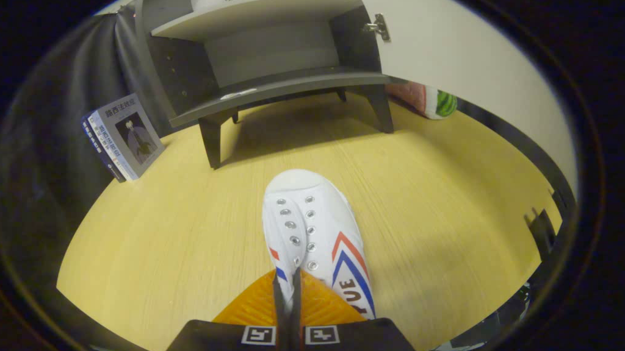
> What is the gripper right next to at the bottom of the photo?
a white sneaker
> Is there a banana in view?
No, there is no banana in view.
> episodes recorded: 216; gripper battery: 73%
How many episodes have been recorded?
216 episodes
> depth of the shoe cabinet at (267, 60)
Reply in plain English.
Measured from the camera, the shoe cabinet at (267, 60) is 18.3 in away.
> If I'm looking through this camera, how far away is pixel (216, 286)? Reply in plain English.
The distance between the lens and pixel (216, 286) is 6.3 in.
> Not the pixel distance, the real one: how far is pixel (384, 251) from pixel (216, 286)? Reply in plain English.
The distance from pixel (384, 251) to pixel (216, 286) is 7.0 in.
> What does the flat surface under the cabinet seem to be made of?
It seems to be made of light-coloured wood or a wood-look laminate.
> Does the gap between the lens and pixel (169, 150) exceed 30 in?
No
